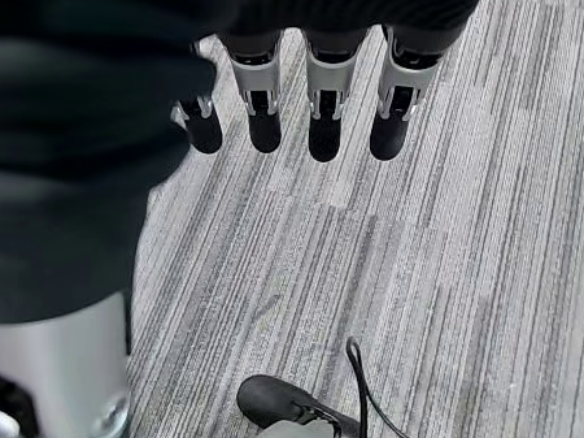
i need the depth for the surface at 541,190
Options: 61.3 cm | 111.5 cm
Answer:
61.3 cm
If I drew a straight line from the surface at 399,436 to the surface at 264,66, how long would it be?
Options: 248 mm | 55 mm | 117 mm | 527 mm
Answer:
527 mm
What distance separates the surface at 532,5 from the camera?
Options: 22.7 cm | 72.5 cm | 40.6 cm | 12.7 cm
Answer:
72.5 cm
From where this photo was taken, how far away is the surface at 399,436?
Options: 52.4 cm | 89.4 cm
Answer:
52.4 cm
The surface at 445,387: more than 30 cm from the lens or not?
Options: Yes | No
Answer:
Yes
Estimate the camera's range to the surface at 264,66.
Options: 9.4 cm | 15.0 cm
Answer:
15.0 cm
